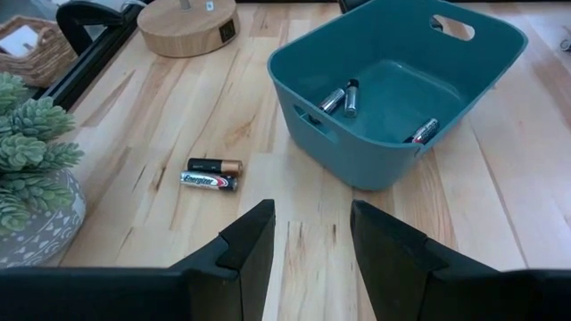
What's the camera depth reading for the silver-and-black cylindrical battery at 193,178? Measure in m. -> 0.253 metres.
Gripper needs to face the silver battery at 351,89. What's the shift across and up/down? Measure in m. -> Right: 0.057 metres; up: 0.024 metres.
What lateral offset do the fingertips have to make up to be aligned with the silver-and-black cylindrical battery at 193,178? Measure in m. -> Left: 0.094 metres.
how much to nudge the hand left or right for the black-and-copper battery at 423,133
Measure in m. -> Right: 0.114 metres.
Is the arm lined up on the Duracell battery at 209,165, give or take 0.04 metres? -> No.
Would the hand remain short of the silver battery at 351,89 following a 0.11 metres forward move along its axis? -> Yes.
